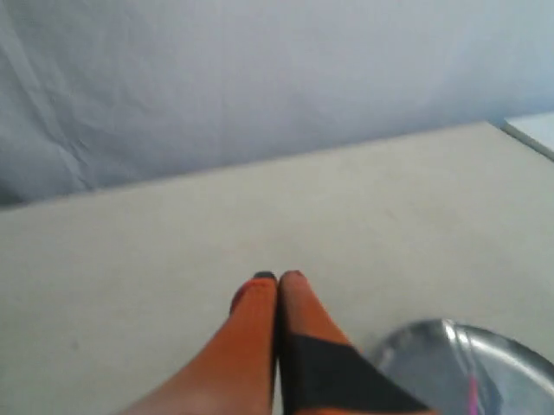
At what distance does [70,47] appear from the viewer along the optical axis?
2.038ft

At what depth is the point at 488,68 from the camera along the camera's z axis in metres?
1.018

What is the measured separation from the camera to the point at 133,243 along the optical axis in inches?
21.57

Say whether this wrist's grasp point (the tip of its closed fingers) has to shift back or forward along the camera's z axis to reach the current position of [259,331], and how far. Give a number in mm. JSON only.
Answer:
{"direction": "back", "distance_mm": 35}

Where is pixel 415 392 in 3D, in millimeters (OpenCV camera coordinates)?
(142, 208, 437)

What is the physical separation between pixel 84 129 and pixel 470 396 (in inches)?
25.80

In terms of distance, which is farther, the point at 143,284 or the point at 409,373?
the point at 143,284

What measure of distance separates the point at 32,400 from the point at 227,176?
1.317ft

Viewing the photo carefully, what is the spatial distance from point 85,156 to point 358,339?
21.23 inches

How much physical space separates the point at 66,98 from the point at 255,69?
1.036ft

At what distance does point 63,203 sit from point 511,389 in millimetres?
587

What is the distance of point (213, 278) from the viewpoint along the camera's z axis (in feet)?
1.706

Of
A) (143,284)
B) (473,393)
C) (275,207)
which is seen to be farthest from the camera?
(275,207)

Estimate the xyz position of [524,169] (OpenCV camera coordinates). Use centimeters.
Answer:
(48.6, -3.7, 84.3)

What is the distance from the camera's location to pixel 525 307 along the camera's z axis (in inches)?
21.63

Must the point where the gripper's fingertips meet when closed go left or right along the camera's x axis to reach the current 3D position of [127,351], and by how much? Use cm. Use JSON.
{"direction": "left", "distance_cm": 15.0}

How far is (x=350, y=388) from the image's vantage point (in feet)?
0.215

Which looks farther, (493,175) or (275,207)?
(493,175)

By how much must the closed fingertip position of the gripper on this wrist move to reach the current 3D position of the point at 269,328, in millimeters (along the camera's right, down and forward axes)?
(-3, -3, -33)

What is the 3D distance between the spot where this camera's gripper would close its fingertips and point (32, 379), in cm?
38.5

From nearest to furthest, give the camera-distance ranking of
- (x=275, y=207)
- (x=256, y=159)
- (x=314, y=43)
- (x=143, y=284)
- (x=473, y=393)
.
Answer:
1. (x=473, y=393)
2. (x=143, y=284)
3. (x=275, y=207)
4. (x=314, y=43)
5. (x=256, y=159)

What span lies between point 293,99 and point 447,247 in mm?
406

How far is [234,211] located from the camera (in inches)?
24.74

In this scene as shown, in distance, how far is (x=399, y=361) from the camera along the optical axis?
0.459m

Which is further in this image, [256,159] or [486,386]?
[256,159]

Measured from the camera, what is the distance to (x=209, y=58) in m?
0.722

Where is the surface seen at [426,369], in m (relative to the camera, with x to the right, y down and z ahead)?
(0.160, 0.193, 0.458)
